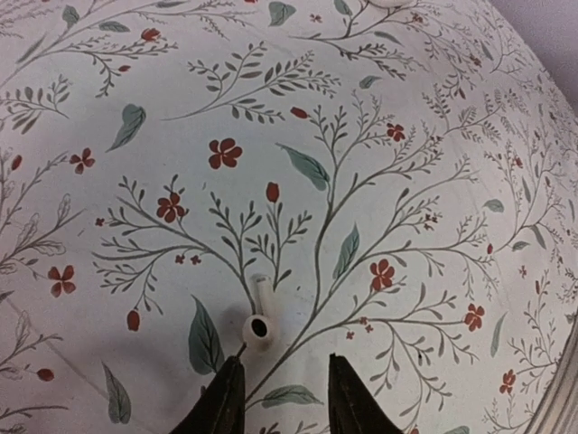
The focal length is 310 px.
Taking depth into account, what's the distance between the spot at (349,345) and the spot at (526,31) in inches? Around 22.8 inches
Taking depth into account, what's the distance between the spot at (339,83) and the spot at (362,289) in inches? Around 4.7 inches
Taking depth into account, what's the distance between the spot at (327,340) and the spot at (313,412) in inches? Around 1.3 inches
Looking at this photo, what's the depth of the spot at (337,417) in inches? Around 3.1 inches
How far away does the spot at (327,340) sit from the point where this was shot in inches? Around 5.0 inches
